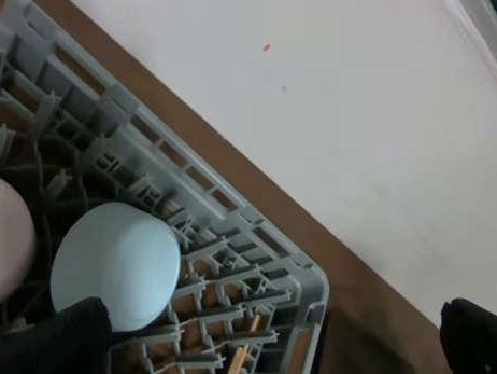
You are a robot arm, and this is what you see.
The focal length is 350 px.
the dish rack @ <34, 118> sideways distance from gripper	left 235 millimetres
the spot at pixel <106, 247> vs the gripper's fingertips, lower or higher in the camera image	higher
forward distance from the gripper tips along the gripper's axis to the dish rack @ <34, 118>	269 millimetres
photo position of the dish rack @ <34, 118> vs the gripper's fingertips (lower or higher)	higher
